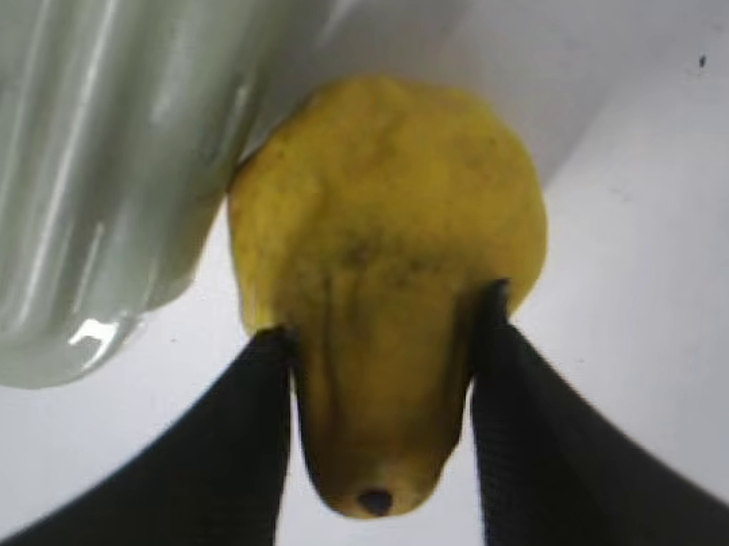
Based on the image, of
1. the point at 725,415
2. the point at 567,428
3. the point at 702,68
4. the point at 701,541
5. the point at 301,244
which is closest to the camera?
the point at 701,541

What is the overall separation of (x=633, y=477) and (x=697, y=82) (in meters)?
0.114

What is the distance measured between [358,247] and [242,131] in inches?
1.37

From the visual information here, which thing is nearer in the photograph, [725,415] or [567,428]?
[567,428]

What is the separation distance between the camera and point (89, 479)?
234mm

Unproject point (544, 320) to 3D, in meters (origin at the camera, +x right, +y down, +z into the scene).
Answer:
(0.051, 0.013, 0.187)

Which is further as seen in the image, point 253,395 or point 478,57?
point 478,57

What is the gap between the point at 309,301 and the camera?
11.5cm

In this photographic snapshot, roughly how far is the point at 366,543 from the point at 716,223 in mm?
154

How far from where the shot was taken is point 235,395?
0.098 metres

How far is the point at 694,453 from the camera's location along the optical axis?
202mm

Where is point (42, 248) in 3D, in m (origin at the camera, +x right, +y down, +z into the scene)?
(-0.059, -0.005, 0.124)

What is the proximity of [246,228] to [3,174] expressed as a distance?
42 millimetres

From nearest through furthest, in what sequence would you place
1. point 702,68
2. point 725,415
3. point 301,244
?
point 301,244, point 702,68, point 725,415

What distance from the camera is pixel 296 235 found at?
0.389 feet

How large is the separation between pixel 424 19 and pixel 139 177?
0.252 feet

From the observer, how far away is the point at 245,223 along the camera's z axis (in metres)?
0.129

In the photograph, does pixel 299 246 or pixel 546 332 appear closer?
pixel 299 246

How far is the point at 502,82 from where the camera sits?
158 mm

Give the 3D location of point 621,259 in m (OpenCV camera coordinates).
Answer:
(0.069, -0.004, 0.176)

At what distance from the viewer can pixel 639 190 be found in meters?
0.166

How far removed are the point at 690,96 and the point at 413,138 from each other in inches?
3.10

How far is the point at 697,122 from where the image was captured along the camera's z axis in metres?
0.157
